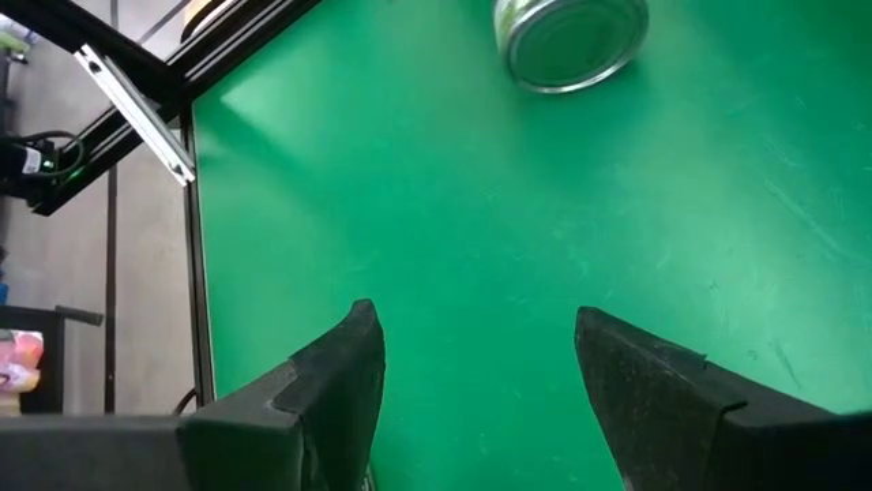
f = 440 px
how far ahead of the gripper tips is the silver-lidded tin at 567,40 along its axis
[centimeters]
Approximately 18.6 centimeters

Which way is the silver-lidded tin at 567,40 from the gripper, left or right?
Right

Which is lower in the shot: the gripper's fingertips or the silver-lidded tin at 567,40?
The gripper's fingertips

